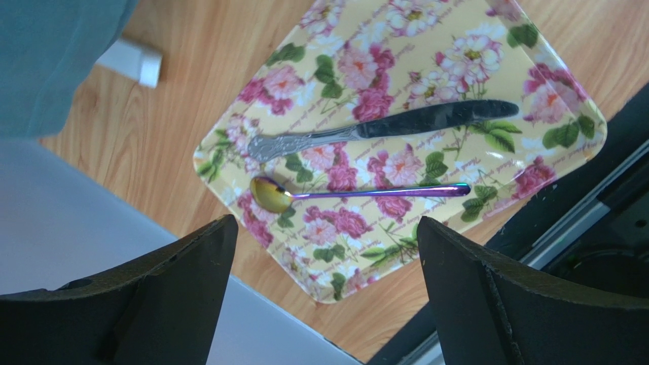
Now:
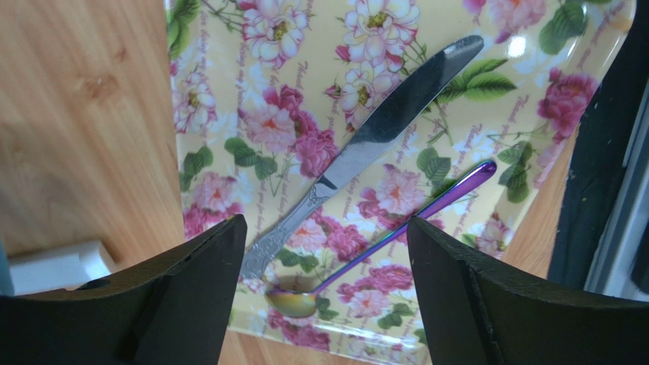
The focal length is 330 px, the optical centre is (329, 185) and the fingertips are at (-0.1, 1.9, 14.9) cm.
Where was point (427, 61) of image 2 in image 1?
[481, 99]
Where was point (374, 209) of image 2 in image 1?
[378, 168]
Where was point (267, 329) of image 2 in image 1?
[234, 204]
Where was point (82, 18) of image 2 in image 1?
out of view
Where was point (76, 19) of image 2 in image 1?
out of view
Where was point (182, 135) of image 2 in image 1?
[299, 28]
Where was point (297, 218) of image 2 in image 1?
[324, 140]
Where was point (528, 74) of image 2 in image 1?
[526, 149]
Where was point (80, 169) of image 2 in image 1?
out of view
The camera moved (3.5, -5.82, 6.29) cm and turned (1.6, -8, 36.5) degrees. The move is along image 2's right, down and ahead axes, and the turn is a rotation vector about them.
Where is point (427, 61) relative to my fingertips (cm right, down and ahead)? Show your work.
Match in image 1: (481, 99)
Lens distortion: small
With the camera's turn undone = (481, 99) rotated by (-1.6, 8, -36.5) degrees = (450, 12)
Shift in y = 12 - 61 = -49 px
Pixels from centre = 12 - 185 = -173 px
Depth = (focal length * move down - pixels from centre * move ahead) / shift = (330 * (-5.82) - (-173) * 6.29) / (-49) = (-1920.6 - (-1088.17)) / (-49) = -832.43 / (-49) = 17.0 cm
Right of the camera = (x - centre x) * depth / focal length = (427 - 329) * 17.0 / 330 = 5.0 cm
Down from the camera = (y - centre y) * depth / focal length = (61 - 185) * 17.0 / 330 = -6.4 cm
From the fingertips = (right, down, depth) - fingertips = (5.0, -6.4, 17.0) - (-0.1, 1.9, 14.9) = (5.1, -8.3, 2.1) cm
Would closing now pinch that exact spot? no
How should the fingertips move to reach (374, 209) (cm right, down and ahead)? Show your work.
Match in image 1: (378, 168)
Lens distortion: small
With the camera's turn undone = (378, 168) rotated by (-1.6, 8, -36.5) degrees = (405, 135)
Shift in y = 135 - 209 = -74 px
Pixels from centre = 135 - 185 = -50 px
Depth = (focal length * move down - pixels from centre * move ahead) / shift = (330 * (-5.82) - (-50) * 6.29) / (-74) = (-1920.6 - (-314.5)) / (-74) = -1606.1 / (-74) = 21.7 cm
Right of the camera = (x - centre x) * depth / focal length = (374 - 329) * 21.7 / 330 = 3.0 cm
Down from the camera = (y - centre y) * depth / focal length = (209 - 185) * 21.7 / 330 = 1.6 cm
From the fingertips = (right, down, depth) - fingertips = (3.0, 1.6, 21.7) - (-0.1, 1.9, 14.9) = (3.1, -0.3, 6.8) cm
Would closing now pinch that exact spot? no
